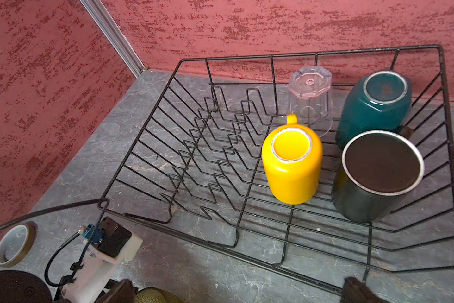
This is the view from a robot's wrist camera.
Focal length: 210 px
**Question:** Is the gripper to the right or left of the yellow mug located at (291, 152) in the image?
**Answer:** Left.

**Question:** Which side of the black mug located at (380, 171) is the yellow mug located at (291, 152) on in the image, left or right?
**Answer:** Left.

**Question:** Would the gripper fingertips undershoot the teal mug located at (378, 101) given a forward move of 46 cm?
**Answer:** No.

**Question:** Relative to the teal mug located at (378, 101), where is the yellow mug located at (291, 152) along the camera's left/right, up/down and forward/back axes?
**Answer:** 10.1 cm to the left, 5.6 cm down and 1.6 cm forward.

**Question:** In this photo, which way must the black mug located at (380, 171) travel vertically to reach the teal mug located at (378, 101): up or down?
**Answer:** Up.

